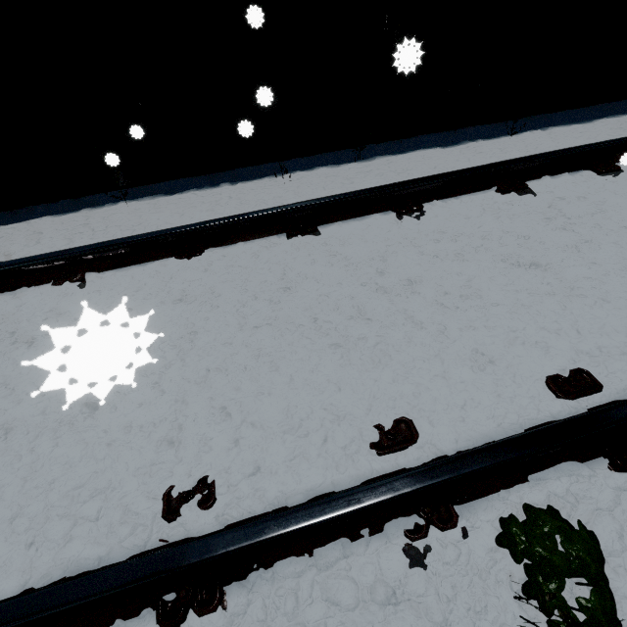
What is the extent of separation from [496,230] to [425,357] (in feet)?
4.64

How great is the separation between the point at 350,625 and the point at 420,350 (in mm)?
1152

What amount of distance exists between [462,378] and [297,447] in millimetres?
877

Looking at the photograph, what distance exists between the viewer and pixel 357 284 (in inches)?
82.4

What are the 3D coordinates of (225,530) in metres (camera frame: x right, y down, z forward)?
(-0.29, 0.72, 1.04)

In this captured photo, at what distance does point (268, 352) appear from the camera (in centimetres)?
176

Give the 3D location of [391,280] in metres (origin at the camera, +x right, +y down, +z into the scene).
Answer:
(0.52, -0.22, 2.11)

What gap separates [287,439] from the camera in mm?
1415

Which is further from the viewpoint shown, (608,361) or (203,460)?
(608,361)

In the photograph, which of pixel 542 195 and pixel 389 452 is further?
pixel 542 195

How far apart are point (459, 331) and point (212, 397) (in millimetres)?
1405

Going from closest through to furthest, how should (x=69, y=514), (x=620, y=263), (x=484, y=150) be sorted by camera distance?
(x=69, y=514), (x=620, y=263), (x=484, y=150)

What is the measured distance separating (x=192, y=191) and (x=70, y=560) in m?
3.28

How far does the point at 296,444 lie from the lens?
4.54ft

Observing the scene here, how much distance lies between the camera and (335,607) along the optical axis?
1.03m

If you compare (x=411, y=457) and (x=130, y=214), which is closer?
(x=411, y=457)

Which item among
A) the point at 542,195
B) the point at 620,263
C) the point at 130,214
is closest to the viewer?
the point at 620,263

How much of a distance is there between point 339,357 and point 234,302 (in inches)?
32.8

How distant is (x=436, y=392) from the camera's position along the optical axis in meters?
1.49

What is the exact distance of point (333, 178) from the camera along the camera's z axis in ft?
10.6

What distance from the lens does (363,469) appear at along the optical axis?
129 centimetres

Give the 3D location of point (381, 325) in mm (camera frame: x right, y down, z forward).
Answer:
(399, 72, 1836)

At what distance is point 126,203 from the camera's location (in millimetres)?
3254
